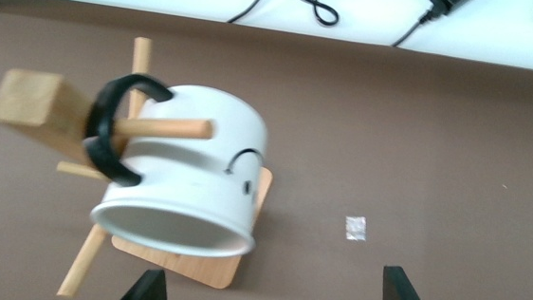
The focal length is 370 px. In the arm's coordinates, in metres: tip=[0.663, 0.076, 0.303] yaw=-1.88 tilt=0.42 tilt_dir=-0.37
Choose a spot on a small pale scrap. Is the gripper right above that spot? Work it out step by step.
Small pale scrap: pixel (355, 230)
Spot straight below the gripper: (287, 268)
Gap right in the image: about 0.088 m
Gap up in the image: about 0.045 m
Image right, in the arm's axes = (cos(yaw), sin(yaw)) = (cos(-1.88), sin(-1.88)) = (-0.304, -0.953)
Image up, in the arm's axes = (-sin(yaw), cos(yaw)) = (0.953, -0.304)
Move = gap right * image right + gap up * image up = 0.088 * (-0.304, -0.953) + 0.045 * (0.953, -0.304) = (0.016, -0.098) m
Goal = tip + move = (0.663, 0.076) + (0.016, -0.098) = (0.679, -0.022) m
Length of the move = sqrt(0.016^2 + (-0.098)^2) = 0.099 m
Lined up (within 0.02 m)? 0.099 >= 0.02, so no
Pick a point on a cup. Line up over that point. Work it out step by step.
Cup: pixel (184, 171)
Spot straight below the gripper: (287, 268)
Gap right in the image: about -0.052 m
Gap up in the image: about 0.054 m
Image right, in the arm's axes = (cos(yaw), sin(yaw)) = (cos(-1.88), sin(-1.88)) = (-0.304, -0.953)
Image up, in the arm's axes = (-sin(yaw), cos(yaw)) = (0.953, -0.304)
Move = gap right * image right + gap up * image up = -0.052 * (-0.304, -0.953) + 0.054 * (0.953, -0.304) = (0.067, 0.033) m
Goal = tip + move = (0.663, 0.076) + (0.067, 0.033) = (0.730, 0.109) m
Length of the move = sqrt(0.067^2 + 0.033^2) = 0.075 m
Lined up before the move (within 0.02 m)? 0.075 >= 0.02, so no
